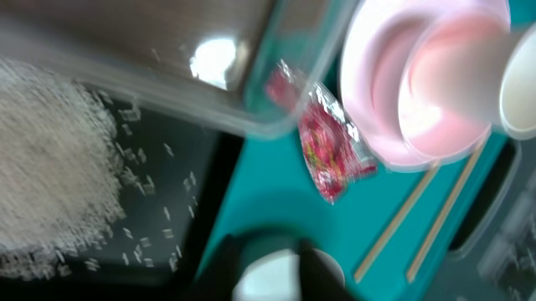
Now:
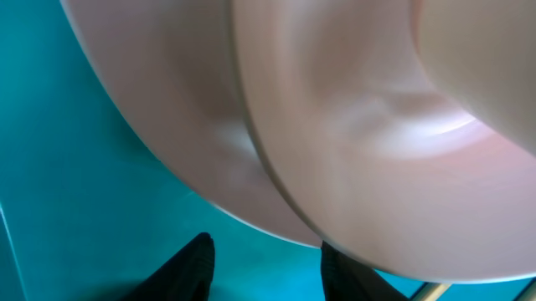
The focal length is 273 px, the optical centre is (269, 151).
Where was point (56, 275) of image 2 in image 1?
[249, 178]
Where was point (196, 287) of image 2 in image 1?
on the gripper
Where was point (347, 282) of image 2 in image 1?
on the gripper
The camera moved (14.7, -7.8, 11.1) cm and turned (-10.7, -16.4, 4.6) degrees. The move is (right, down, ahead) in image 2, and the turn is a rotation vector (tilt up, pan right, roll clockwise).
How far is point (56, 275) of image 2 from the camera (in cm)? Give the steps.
Same point in image 1: (249, 178)
Lens distortion: small
Corrected for the turn = (249, 178) rotated by (10.7, 16.4, -4.6) degrees = (328, 125)
Disparity in x = 328 - 56 = 272 px
Pixels from centre = 328 - 269 = 59 px
Depth = (focal length * move right - pixels from centre * move ahead) / disparity = (273 * 14.7 - 59 * 11.1) / 272 = (4013.1 - 654.9) / 272 = 3358.2 / 272 = 12.3 cm
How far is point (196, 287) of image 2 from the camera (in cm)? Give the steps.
Same point in image 1: it moves with the camera, so can't triangulate
Depth ≈ 7.5 cm
